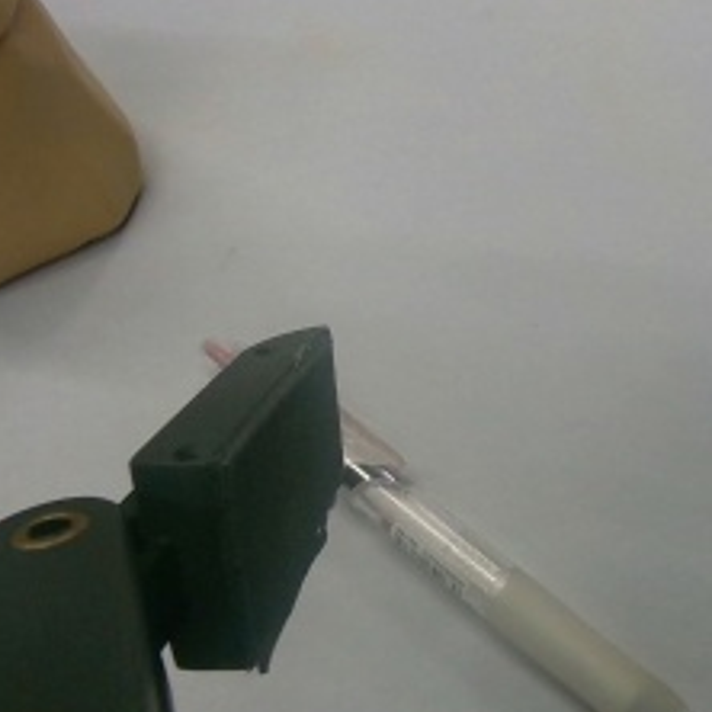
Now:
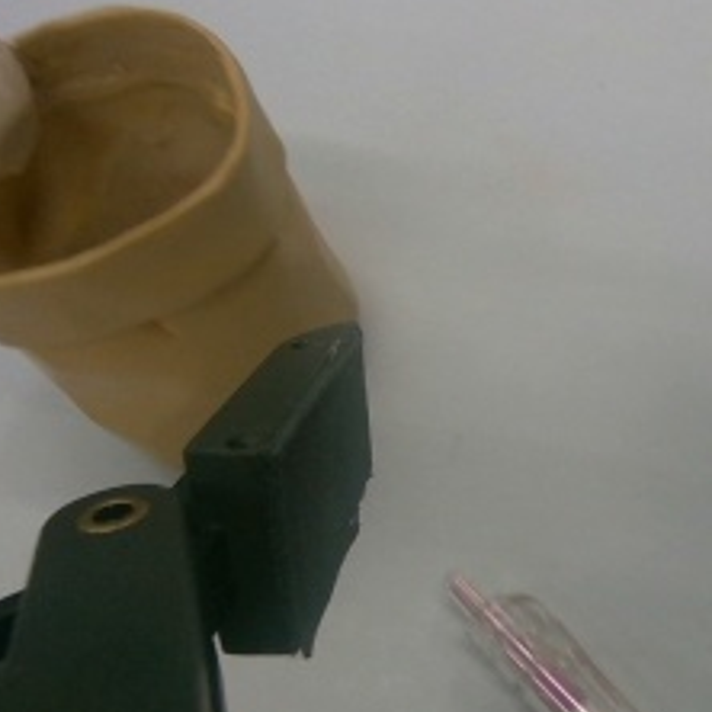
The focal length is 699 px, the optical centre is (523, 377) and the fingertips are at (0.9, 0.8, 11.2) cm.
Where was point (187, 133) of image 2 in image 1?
out of view
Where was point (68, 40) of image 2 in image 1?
out of view
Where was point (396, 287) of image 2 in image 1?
[182, 138]
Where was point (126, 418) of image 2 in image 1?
out of view
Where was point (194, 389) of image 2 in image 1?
out of view
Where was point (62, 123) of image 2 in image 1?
out of view
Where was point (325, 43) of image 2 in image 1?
out of view
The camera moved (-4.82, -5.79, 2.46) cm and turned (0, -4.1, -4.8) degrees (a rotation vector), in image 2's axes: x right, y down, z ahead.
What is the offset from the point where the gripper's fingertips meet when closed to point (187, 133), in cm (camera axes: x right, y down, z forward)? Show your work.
Same point in image 1: out of view, so can't triangulate
Estimated depth ≈ 16.6 cm
Right of the camera = (x − centre x) × depth / focal length = (187 − 523) × 16.6 / 699 = -8.0 cm
Down from the camera = (y − centre y) × depth / focal length = (133 − 377) × 16.6 / 699 = -5.8 cm
From the fingertips = (right, down, depth) − fingertips = (-8.0, -5.8, 16.6) − (0.9, 0.8, 11.2) = (-8.9, -6.6, 5.4) cm
Between the fingers? no
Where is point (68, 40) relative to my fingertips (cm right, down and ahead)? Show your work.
Same point in image 1: out of view, so can't triangulate
Estimated depth ≈ 14.7 cm
Right of the camera ≈ -9.7 cm
Down from the camera ≈ -7.2 cm
From the fingertips = (right, down, depth) − fingertips = (-9.7, -7.2, 14.7) − (0.9, 0.8, 11.2) = (-10.6, -8.0, 3.5) cm
Between the fingers? no
